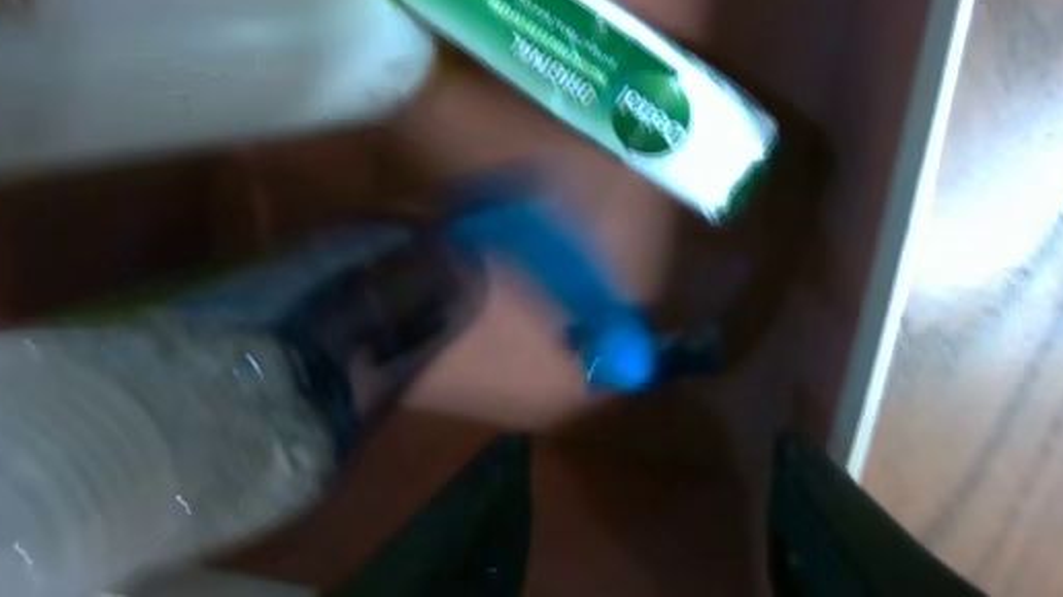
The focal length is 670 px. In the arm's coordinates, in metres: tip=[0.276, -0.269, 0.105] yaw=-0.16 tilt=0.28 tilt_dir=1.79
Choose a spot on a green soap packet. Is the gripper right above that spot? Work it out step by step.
Green soap packet: pixel (602, 71)
Going straight down, the gripper lands at: (669, 268)
Offset right in the picture ≈ -0.013 m
Offset up in the picture ≈ 0.057 m
Picture right, in the arm's axes = (cos(yaw), sin(yaw)) = (cos(-0.16), sin(-0.16)) = (0.987, -0.159)
Picture up, in the arm's axes = (-sin(yaw), cos(yaw)) = (0.159, 0.987)
Move = offset right × picture right + offset up × picture up = -0.013 × (0.987, -0.159) + 0.057 × (0.159, 0.987) = (-0.004, 0.058) m
Target = tip + move = (0.276, -0.269) + (-0.004, 0.058) = (0.272, -0.211) m
Distance to move = √((-0.004)² + 0.058²) = 0.058 m
Lined up (within 0.02 m)? 0.058 ≥ 0.02, so no
